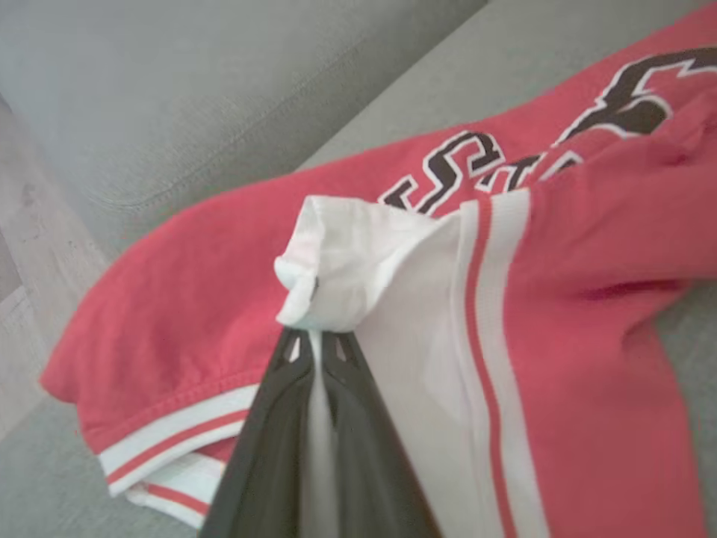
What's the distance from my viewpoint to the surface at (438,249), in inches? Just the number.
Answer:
4.1
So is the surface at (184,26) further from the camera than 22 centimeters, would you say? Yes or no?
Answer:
Yes
